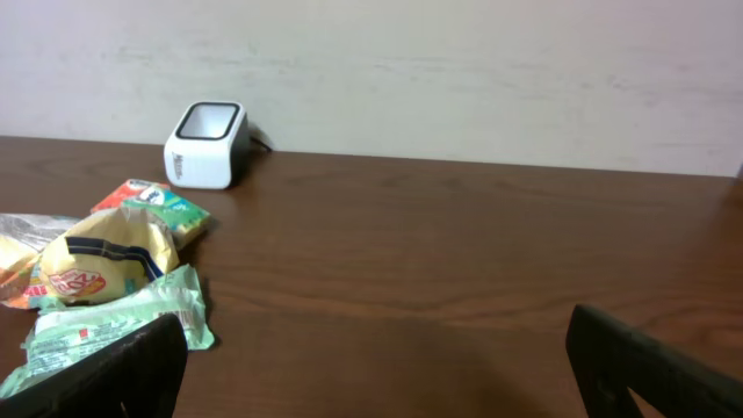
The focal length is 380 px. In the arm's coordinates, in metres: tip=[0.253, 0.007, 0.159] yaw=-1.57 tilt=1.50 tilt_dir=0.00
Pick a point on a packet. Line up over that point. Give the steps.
Packet: at (184, 216)
Where the gripper would land: below the image
Offset right in the image ≈ -0.190 m
Offset up in the image ≈ 0.265 m
Image right, in the arm's axes = (cos(yaw), sin(yaw)) = (cos(-1.57), sin(-1.57)) = (0.001, -1.000)
Image up, in the arm's axes = (-sin(yaw), cos(yaw)) = (1.000, 0.001)
Move = offset right · image right + offset up · image up = -0.190 · (0.001, -1.000) + 0.265 · (1.000, 0.001) = (0.265, 0.190) m
Goal = tip + move = (0.253, 0.007) + (0.265, 0.190) = (0.518, 0.197) m
Length of the move = √(0.265² + 0.190²) = 0.326 m
Lined up to begin with (within 0.02 m)? 0.326 ≥ 0.02, so no
